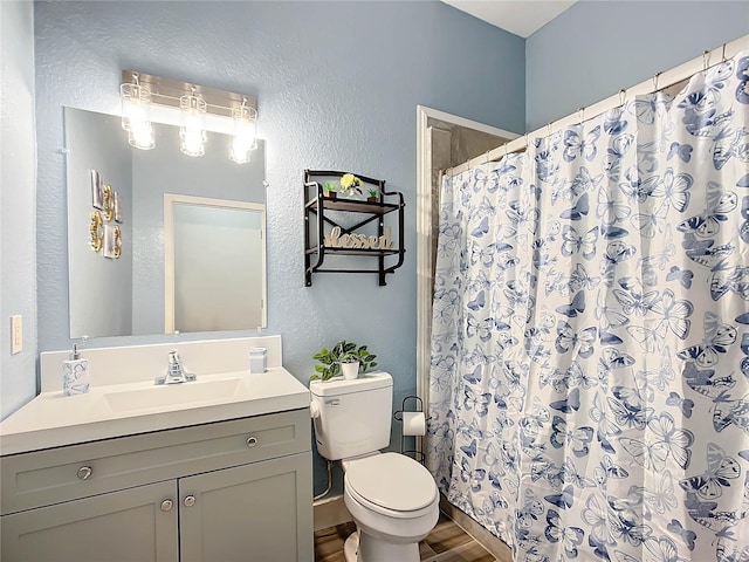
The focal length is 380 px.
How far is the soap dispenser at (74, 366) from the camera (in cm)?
140.6
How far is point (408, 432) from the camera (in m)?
2.20
